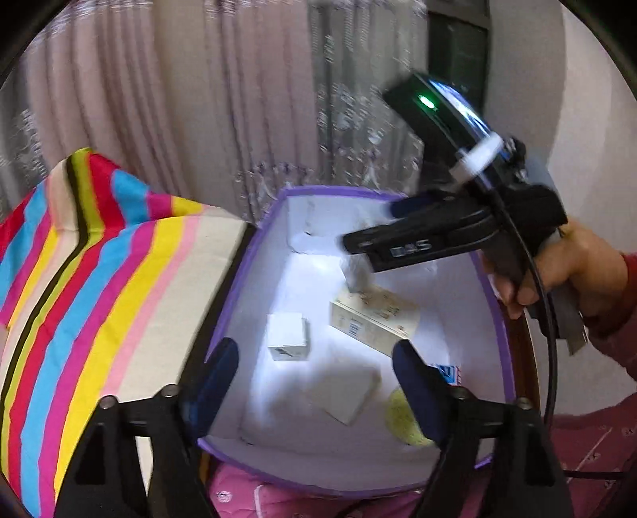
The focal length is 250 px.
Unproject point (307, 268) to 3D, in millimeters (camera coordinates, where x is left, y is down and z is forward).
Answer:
(9, -3, 345)

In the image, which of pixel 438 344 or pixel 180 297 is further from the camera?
pixel 438 344

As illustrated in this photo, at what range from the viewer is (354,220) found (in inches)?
13.47

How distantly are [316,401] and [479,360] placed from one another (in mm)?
165

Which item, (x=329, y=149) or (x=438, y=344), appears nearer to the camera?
(x=438, y=344)

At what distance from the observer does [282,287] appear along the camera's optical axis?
1.046 ft

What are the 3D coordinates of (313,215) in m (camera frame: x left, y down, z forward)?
(0.002, -0.076, 0.333)

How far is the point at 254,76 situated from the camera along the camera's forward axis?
55.2cm

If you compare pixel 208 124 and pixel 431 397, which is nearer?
pixel 431 397

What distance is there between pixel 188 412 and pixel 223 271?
0.180 meters

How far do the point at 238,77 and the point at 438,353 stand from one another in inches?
33.31

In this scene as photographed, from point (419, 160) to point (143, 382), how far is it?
0.906 meters

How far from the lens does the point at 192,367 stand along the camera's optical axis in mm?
164

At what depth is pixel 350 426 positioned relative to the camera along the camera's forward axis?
0.197 metres

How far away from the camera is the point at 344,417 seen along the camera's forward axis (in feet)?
0.668

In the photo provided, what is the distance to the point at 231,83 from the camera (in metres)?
0.571

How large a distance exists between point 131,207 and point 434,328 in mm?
447

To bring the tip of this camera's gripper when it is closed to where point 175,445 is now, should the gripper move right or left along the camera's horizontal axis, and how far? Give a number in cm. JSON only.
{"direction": "left", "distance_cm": 3.9}

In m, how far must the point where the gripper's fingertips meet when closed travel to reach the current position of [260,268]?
0.131

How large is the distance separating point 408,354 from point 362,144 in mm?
808

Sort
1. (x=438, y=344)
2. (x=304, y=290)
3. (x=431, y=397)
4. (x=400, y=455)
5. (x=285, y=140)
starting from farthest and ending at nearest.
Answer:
(x=285, y=140) > (x=304, y=290) > (x=438, y=344) > (x=400, y=455) > (x=431, y=397)

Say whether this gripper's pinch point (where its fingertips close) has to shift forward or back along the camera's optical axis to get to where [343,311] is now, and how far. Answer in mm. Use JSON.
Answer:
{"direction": "forward", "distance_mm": 118}

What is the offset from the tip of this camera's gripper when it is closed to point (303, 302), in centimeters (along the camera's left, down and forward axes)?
(1.3, 0.4, 17.5)

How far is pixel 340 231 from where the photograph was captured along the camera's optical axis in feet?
1.146

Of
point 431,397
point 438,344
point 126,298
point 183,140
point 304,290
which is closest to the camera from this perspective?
point 431,397

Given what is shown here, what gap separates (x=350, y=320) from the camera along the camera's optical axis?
0.250 m

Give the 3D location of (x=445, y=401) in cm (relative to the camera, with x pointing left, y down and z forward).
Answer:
(-4.6, 4.5, 6.8)
